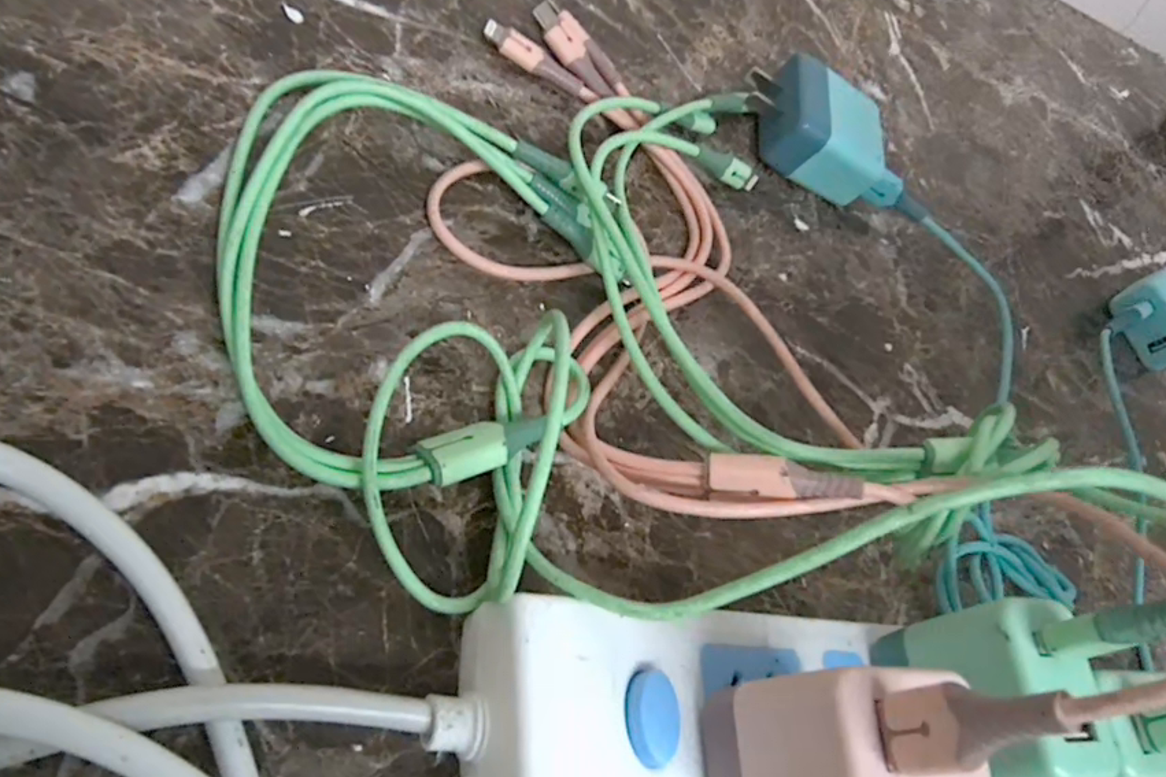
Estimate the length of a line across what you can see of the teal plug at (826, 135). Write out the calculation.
Real size ≈ 4.5 cm
Edge pixels: (794, 183), (859, 88)
Apparent size = sqrt((859 - 794)^2 + (183 - 88)^2) = 115 px
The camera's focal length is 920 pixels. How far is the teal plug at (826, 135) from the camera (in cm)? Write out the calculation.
Depth = focal length * real size / apparent size = 920 * 4.5 / 115 = 36.0 cm
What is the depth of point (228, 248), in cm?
22.7
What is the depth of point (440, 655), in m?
0.22
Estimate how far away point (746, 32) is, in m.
0.40
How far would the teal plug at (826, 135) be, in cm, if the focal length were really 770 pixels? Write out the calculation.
Depth = focal length * real size / apparent size = 770 * 4.5 / 115 = 30.1 cm
